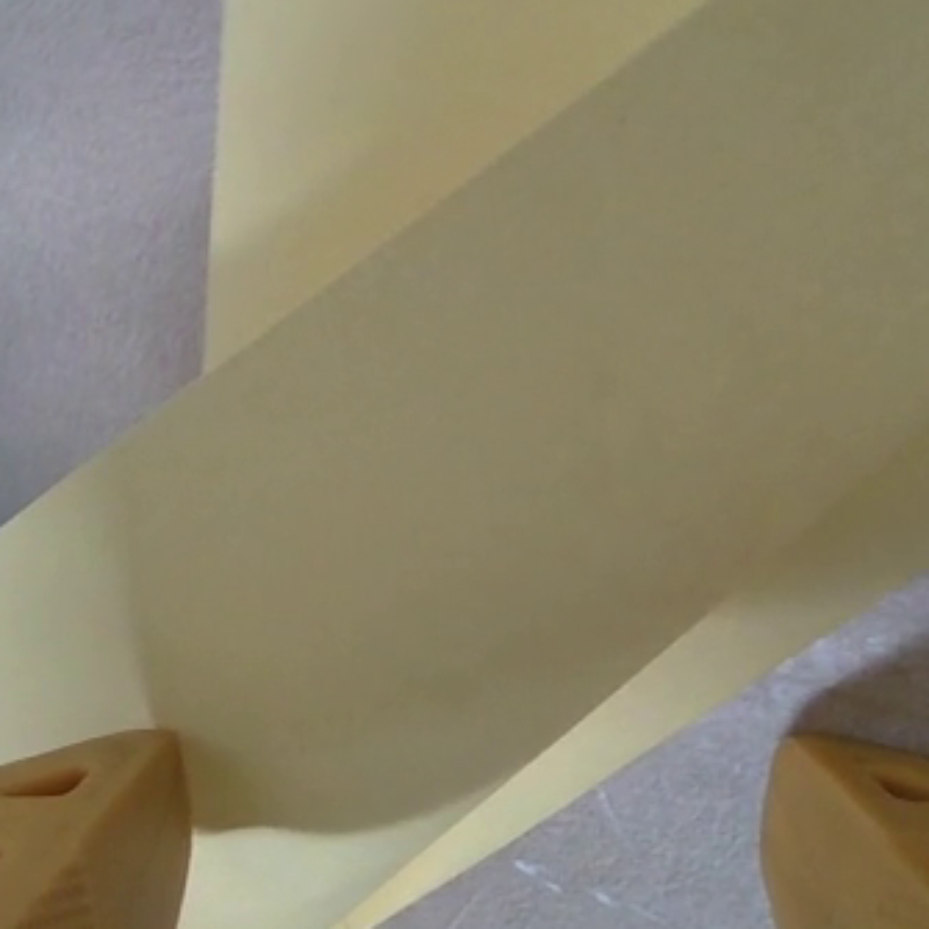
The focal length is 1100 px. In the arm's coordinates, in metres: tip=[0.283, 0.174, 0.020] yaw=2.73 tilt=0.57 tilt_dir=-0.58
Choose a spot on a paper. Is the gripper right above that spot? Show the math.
Paper: at (433, 514)
Going straight down, the gripper lands at: (486, 778)
Gap right in the image ≈ 0.000 m
Gap up in the image ≈ 0.028 m
Image right, in the arm's axes = (cos(yaw), sin(yaw)) = (cos(2.73), sin(2.73)) = (-0.916, 0.400)
Image up, in the arm's axes = (-sin(yaw), cos(yaw)) = (-0.400, -0.916)
Move = gap right * image right + gap up * image up = 0.000 * (-0.916, 0.400) + 0.028 * (-0.400, -0.916) = (-0.011, -0.026) m
New position = tip + move = (0.283, 0.174) + (-0.011, -0.026) = (0.272, 0.148) m
Length of the move = sqrt((-0.011)^2 + (-0.026)^2) = 0.028 m
Lined up (within 0.02 m)? 0.028 >= 0.02, so no
